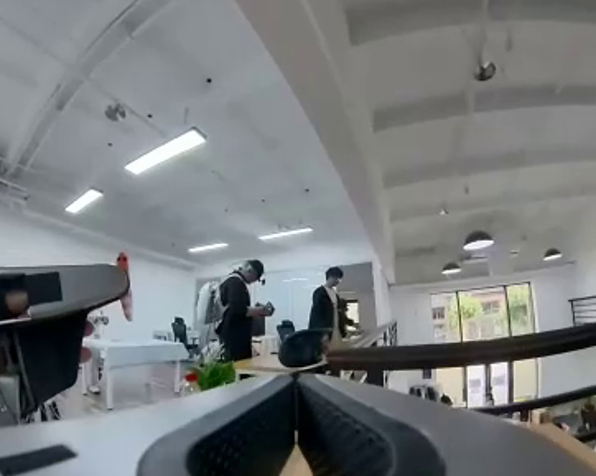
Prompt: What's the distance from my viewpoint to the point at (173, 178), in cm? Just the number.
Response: 441.6

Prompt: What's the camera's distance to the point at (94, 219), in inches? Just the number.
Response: 187.3

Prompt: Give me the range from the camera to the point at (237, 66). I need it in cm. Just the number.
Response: 242.0

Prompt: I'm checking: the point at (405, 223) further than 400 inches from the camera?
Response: nope

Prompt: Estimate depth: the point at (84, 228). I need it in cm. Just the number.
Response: 454.9

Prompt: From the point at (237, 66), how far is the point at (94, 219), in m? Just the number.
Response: 4.834

